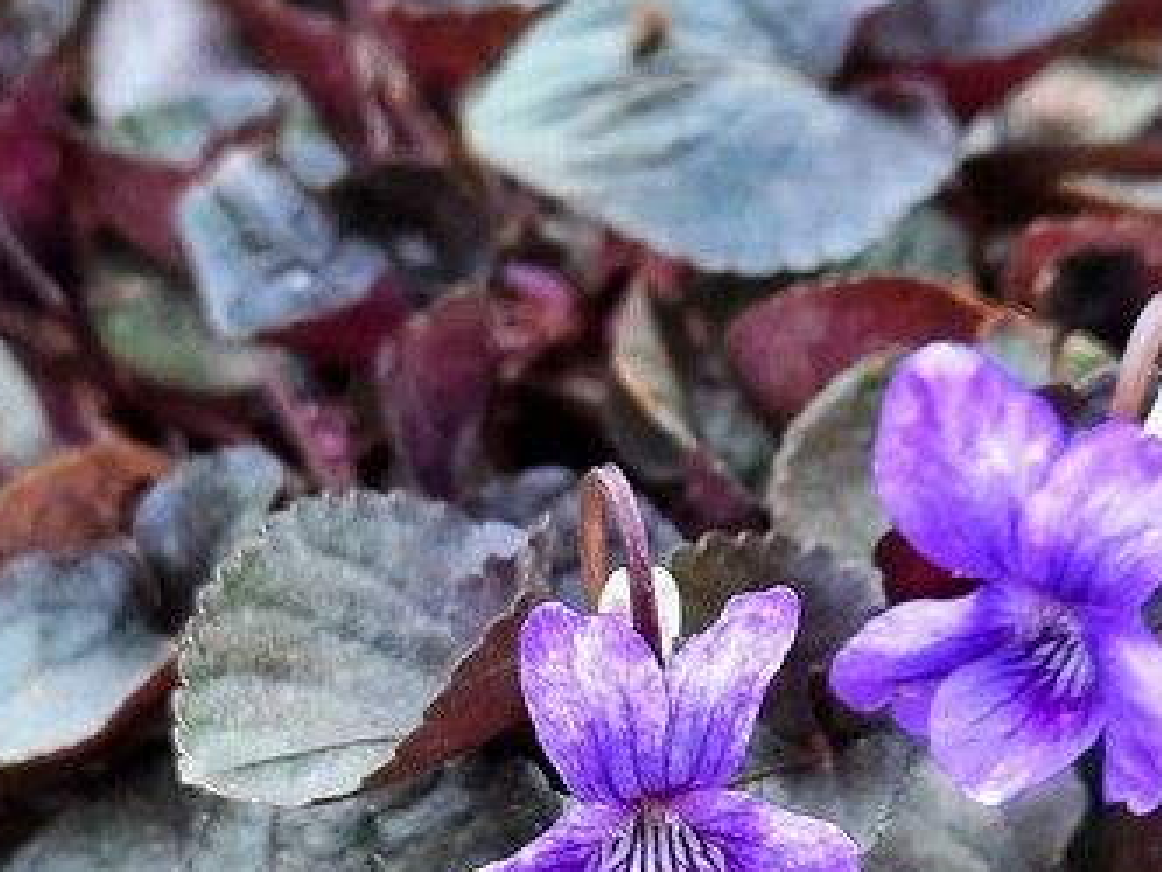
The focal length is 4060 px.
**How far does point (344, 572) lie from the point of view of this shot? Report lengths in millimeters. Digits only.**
187

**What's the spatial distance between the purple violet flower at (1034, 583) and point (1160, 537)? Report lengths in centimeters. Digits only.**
0.6

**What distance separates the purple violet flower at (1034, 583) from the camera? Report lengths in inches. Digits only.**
6.8

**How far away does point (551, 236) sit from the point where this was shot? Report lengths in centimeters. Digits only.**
23.3

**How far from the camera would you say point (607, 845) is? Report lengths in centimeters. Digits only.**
16.7

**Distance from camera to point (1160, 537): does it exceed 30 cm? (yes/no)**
No.

